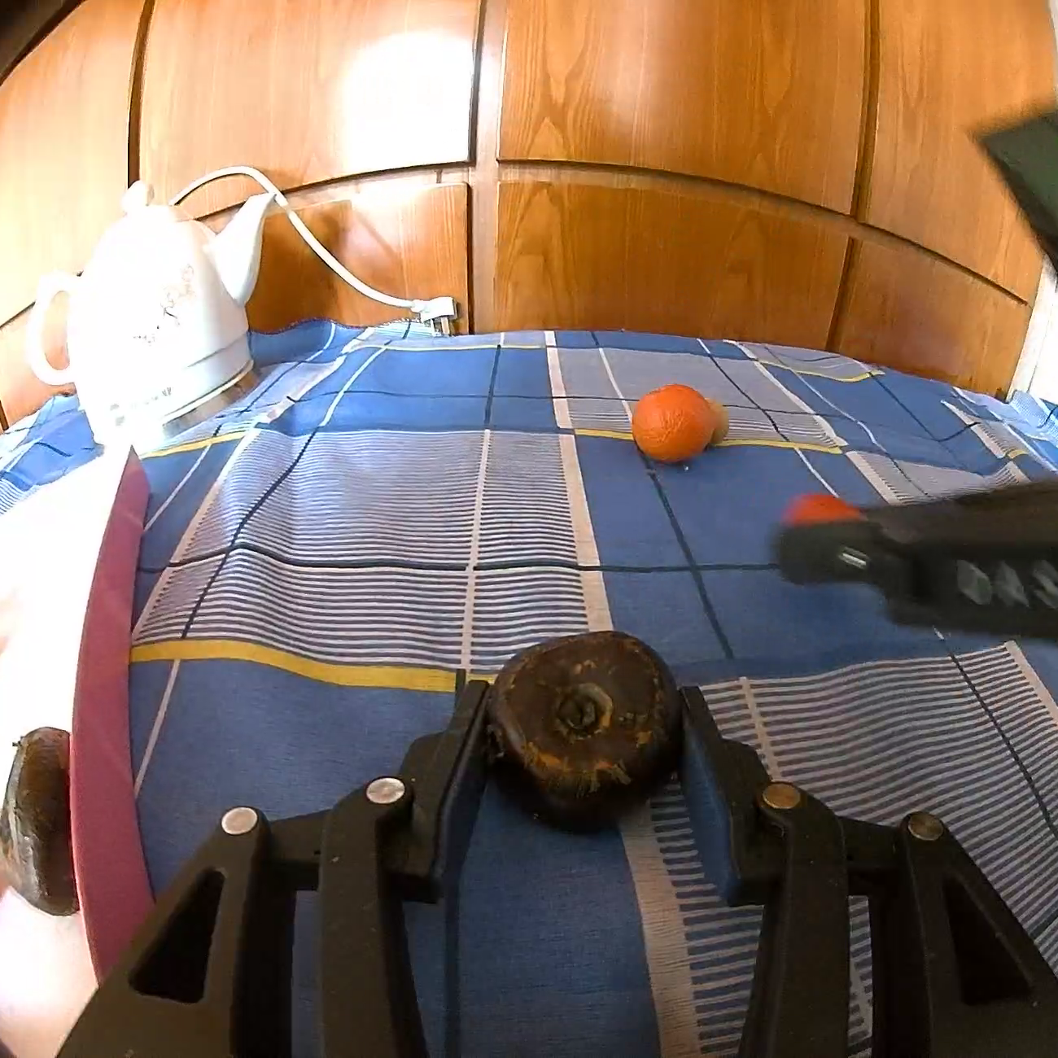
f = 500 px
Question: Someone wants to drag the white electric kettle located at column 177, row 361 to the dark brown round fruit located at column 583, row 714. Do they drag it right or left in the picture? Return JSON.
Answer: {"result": "right"}

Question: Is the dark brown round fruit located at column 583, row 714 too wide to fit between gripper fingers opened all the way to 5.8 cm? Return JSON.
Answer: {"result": false}

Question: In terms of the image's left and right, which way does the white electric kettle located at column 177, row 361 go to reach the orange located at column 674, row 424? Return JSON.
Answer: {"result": "right"}

